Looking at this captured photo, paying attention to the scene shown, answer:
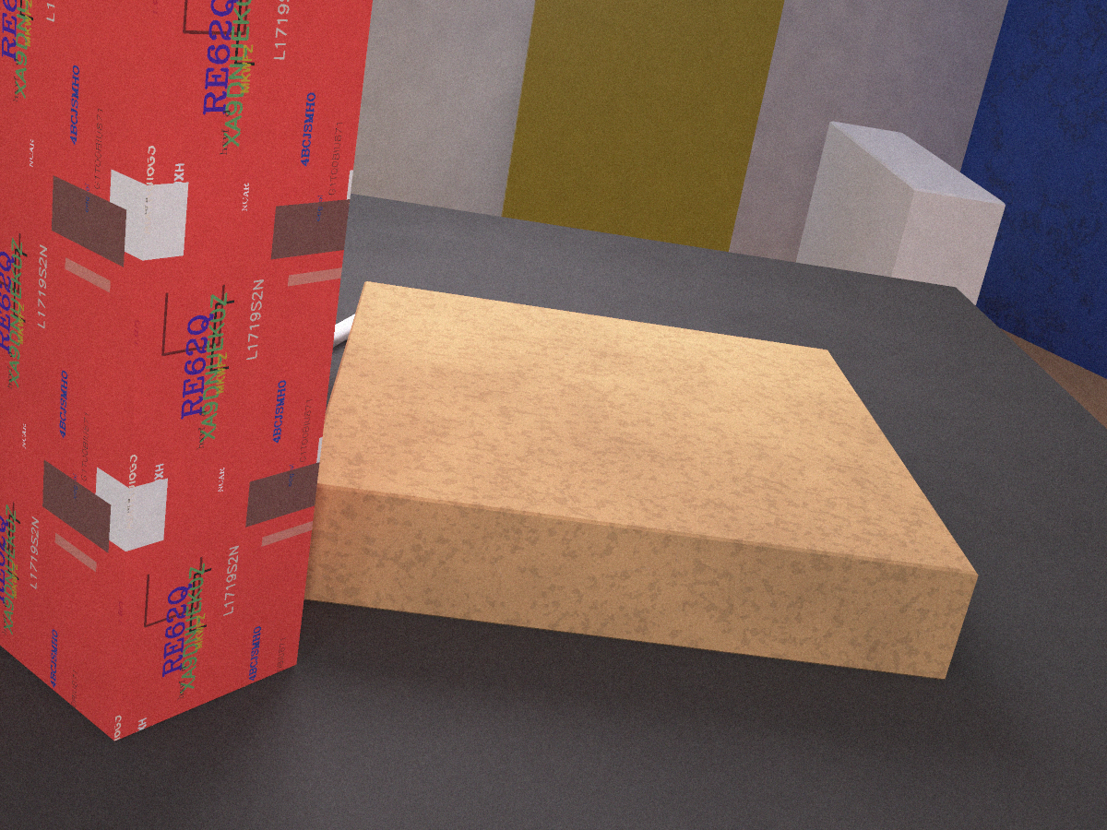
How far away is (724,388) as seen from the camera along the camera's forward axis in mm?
503

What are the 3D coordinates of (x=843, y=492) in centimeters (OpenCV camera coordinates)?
(9.2, 2.5, 43.2)

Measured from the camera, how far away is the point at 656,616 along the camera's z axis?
39.5 centimetres

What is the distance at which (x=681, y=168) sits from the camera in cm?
241.5

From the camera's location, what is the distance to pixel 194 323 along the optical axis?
29.0 cm

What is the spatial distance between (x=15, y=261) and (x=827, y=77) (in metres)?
3.653

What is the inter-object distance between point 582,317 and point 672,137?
6.243 ft

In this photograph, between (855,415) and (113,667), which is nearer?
(113,667)

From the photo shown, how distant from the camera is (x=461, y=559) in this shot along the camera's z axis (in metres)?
0.385

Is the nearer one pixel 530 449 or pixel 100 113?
pixel 100 113

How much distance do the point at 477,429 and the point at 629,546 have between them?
7.1cm

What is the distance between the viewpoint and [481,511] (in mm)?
380

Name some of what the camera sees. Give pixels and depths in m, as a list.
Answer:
- box (624,488): 0.407 m

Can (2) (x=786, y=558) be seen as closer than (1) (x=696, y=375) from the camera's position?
Yes

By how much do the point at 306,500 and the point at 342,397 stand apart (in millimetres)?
102

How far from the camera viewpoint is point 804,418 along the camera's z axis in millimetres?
489

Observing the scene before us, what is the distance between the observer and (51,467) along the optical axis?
0.311 m

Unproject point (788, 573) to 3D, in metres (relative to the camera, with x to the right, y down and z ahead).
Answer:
(0.067, 0.045, 0.391)
